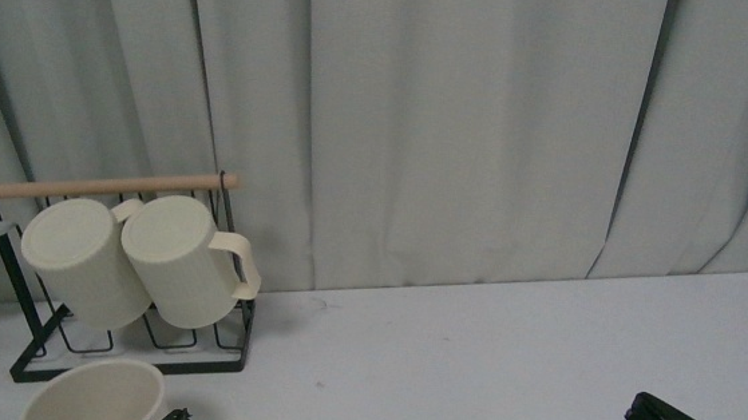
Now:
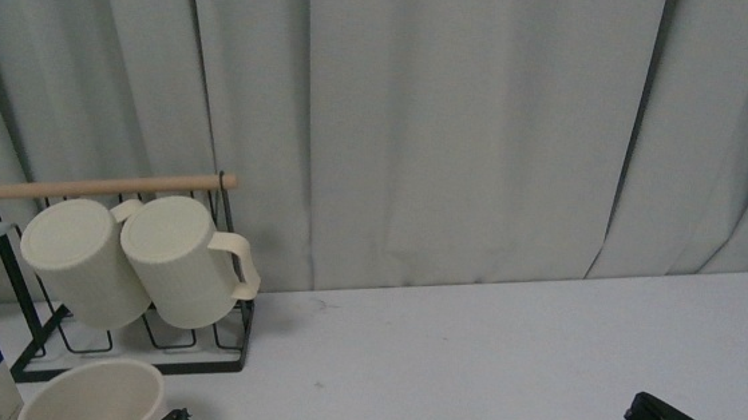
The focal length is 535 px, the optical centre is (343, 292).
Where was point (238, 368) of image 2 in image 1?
[239, 368]
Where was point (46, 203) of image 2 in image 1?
[46, 203]
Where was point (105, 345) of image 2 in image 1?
[105, 345]
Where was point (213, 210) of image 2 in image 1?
[214, 210]
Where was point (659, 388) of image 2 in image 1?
[660, 388]
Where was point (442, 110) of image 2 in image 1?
[443, 110]
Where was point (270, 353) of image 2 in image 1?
[271, 353]
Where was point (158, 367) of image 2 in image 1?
[159, 367]
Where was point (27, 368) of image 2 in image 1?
[27, 368]
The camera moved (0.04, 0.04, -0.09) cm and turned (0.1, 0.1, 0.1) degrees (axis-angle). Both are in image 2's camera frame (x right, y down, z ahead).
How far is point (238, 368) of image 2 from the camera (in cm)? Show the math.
Match in image 1: (239, 368)
Lens distortion: small
Corrected for the turn = (239, 368) rotated by (-0.1, -0.1, -0.1) degrees = (238, 369)
Disparity in y = 369 - 368 = 1 px, too small to triangulate
Estimated depth ≈ 52.3 cm
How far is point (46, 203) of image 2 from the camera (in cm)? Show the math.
Match in image 1: (46, 203)
Lens distortion: small
Corrected for the turn = (46, 203) rotated by (-0.1, -0.1, -0.1) degrees = (45, 204)
Disparity in x = 45 - 46 = -1 px, too small to triangulate
Estimated depth ≈ 50.7 cm
